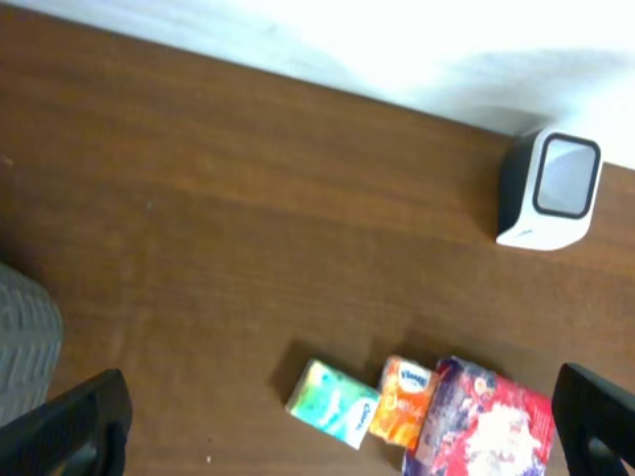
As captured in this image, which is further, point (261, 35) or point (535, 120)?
point (535, 120)

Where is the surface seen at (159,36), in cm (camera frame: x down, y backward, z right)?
(-20.8, -45.3, -16.3)

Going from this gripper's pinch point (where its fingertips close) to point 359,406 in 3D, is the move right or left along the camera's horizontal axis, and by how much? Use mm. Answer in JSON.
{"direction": "right", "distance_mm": 34}

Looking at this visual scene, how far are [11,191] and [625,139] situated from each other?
0.66m

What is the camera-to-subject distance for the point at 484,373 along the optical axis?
406 millimetres

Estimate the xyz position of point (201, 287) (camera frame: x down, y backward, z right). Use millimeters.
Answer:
(48, -420, -110)

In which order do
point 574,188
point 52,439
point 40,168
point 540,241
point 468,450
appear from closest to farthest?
point 52,439
point 468,450
point 40,168
point 574,188
point 540,241

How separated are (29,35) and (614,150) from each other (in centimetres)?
67.5

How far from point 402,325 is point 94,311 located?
0.977ft

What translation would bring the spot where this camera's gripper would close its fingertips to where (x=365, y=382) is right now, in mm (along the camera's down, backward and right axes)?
(114, -340, 44)

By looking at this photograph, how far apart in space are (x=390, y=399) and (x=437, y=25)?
34.9 cm

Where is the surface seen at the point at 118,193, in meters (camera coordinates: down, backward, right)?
(-0.042, -0.422, -0.189)

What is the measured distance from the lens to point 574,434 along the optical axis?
0.268 ft

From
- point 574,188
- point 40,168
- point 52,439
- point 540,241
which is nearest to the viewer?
point 52,439

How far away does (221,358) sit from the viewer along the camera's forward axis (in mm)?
411

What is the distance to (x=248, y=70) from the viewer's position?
0.47m

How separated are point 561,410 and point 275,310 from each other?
356mm

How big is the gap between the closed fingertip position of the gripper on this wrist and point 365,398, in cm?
32.7

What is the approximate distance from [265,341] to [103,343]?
143 millimetres

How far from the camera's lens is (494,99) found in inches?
18.26

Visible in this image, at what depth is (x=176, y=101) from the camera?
45.1cm

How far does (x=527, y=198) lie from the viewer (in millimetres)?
435

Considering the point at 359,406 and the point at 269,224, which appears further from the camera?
the point at 269,224

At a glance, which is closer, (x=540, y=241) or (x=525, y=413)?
(x=525, y=413)

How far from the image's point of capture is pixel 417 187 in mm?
489

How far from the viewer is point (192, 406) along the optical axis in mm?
398

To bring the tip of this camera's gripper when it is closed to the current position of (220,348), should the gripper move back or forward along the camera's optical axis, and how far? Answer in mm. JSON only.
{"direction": "forward", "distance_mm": 318}
